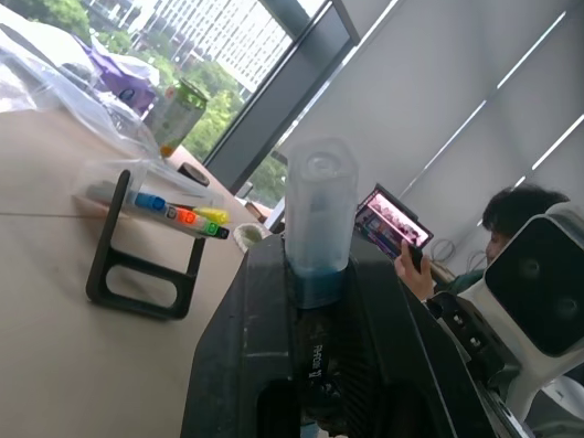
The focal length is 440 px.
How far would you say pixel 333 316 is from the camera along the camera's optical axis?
80 millimetres

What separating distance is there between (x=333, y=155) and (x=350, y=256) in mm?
20

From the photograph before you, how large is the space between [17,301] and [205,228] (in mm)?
118

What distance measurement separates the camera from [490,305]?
18.2cm

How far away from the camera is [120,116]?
51.1cm

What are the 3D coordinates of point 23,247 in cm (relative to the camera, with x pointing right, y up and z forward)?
(-16.8, -1.8, 26.5)

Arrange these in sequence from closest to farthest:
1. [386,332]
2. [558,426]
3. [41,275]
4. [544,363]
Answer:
[386,332] → [544,363] → [558,426] → [41,275]

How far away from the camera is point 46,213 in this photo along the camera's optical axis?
31.2 centimetres

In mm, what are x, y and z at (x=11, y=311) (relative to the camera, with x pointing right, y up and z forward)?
(-146, -48, 218)

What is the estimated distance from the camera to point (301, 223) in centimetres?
7.3

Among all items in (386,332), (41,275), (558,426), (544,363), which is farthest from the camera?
(41,275)

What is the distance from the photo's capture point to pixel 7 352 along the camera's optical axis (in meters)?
0.197

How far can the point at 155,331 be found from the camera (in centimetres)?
29.1

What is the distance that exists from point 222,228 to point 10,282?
0.432 feet

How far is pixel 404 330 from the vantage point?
0.065 metres

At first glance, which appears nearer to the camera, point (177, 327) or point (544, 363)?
point (544, 363)

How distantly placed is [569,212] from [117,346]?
9.33 inches

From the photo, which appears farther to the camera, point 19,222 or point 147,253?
point 147,253

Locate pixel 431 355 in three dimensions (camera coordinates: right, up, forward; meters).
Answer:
(0.020, -0.020, 0.063)

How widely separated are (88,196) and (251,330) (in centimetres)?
31.9

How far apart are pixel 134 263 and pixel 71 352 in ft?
0.240

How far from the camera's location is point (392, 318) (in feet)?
0.219

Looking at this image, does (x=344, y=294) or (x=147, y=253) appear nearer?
(x=344, y=294)
